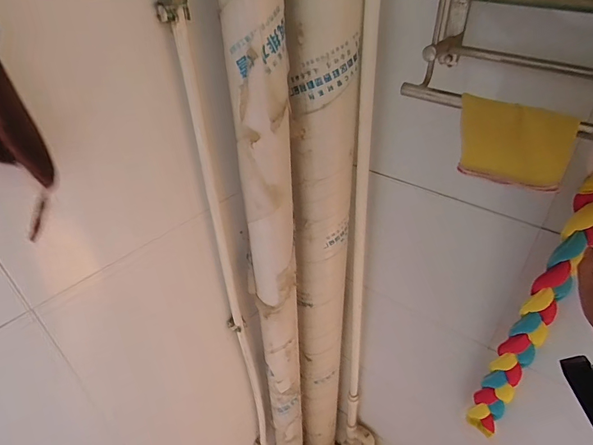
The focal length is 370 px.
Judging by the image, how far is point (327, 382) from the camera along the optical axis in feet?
3.233

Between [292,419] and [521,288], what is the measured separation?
0.660 meters

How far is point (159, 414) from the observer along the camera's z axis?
91.2cm

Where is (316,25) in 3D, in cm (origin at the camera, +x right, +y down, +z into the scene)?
(2.8, -25.7, 48.1)

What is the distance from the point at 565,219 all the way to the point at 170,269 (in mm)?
849

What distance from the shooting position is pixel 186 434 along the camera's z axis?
0.922 metres

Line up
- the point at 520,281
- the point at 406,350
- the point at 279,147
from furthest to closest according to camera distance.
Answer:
the point at 406,350 → the point at 520,281 → the point at 279,147

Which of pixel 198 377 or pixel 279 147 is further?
pixel 198 377

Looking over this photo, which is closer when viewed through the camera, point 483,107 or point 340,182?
point 483,107

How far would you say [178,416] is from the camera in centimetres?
92.4

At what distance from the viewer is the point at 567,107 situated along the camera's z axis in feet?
1.534

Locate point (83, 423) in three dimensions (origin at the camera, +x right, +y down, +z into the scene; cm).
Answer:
(-42.5, 40.7, 81.8)

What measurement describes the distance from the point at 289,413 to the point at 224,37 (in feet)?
2.789

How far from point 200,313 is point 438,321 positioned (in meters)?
0.580

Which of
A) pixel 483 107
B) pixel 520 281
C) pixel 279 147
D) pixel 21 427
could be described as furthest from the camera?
pixel 21 427

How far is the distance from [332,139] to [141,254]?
23.57 inches

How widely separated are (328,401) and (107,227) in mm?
813

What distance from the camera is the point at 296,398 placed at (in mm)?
903

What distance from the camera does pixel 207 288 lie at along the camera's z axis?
98.0 cm

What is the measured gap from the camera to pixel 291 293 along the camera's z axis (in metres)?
0.704

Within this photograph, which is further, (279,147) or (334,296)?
(334,296)

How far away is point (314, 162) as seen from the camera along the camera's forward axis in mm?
594

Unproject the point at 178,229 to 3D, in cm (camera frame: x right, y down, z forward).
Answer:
(-28.9, 1.7, 97.4)
